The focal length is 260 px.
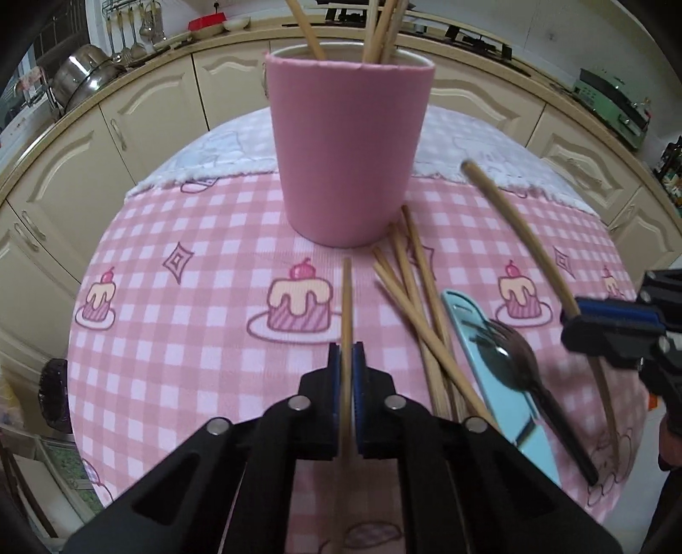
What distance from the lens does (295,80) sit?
0.256ft

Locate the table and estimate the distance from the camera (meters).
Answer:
(171,341), 0.125 meters

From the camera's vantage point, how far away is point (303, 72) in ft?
0.241

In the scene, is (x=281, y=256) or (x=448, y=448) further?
(x=281, y=256)

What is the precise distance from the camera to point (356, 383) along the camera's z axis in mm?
92

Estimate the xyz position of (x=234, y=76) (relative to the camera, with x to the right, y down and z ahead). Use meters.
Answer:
(-0.399, -0.763, 0.667)

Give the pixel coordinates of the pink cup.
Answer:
(348, 149)

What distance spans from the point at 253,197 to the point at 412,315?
14.1 cm

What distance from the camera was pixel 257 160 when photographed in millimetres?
206

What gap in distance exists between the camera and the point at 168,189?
0.621 ft

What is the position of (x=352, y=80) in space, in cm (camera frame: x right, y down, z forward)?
(0.3, -7.4, 7.3)

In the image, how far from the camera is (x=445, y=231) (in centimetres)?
17.4

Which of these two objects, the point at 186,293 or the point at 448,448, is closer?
the point at 448,448

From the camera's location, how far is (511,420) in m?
0.105

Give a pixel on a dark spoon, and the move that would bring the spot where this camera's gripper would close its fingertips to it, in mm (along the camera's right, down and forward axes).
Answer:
(524, 371), offset (101, 13, -16)

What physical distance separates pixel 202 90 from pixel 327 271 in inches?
45.18

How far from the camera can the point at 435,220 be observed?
0.179 metres

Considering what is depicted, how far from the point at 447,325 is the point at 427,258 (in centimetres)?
4.6

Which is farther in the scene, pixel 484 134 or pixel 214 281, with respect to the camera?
pixel 484 134

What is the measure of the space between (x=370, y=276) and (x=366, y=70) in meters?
0.109

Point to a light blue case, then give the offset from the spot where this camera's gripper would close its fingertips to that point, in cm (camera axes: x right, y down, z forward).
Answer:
[482,365], offset (7.5, 0.8, -0.8)
